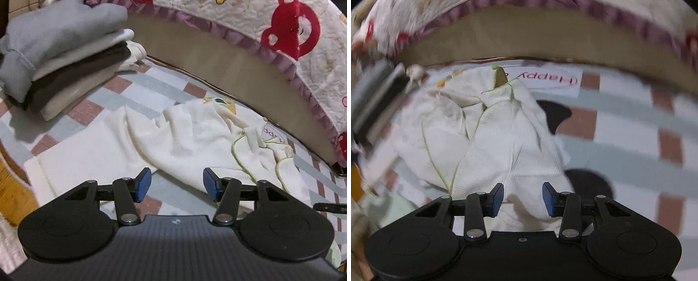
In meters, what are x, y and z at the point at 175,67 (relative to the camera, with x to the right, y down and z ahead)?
(0.002, -0.255, 0.571)

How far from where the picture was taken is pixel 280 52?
36.8cm

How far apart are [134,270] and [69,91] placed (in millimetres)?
355

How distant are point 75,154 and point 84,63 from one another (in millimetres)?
198

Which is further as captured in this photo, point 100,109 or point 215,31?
point 215,31

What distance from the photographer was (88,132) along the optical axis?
30.2 cm

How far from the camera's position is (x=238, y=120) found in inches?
13.65

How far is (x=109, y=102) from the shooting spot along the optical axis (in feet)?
1.208

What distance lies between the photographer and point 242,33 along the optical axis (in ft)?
1.308

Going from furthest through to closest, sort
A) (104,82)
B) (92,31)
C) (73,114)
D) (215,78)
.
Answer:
(215,78), (104,82), (73,114), (92,31)

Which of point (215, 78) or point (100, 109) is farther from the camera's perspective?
point (215, 78)

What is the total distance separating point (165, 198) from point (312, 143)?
704 mm

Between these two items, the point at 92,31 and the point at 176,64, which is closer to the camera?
the point at 92,31

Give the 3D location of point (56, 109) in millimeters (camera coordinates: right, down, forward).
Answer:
(-247, -55, 272)

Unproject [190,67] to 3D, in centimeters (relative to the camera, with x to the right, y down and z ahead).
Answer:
(5.8, -24.9, 55.3)

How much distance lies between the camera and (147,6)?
423mm

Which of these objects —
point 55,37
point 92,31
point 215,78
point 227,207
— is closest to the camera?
point 227,207

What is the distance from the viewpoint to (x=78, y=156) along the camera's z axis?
0.865 feet

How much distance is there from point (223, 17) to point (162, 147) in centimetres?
42.9

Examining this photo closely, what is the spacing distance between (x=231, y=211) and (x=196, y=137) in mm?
258

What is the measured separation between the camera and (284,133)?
54.9 cm

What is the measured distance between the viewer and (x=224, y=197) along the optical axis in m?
0.077

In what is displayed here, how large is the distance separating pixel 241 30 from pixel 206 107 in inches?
11.97
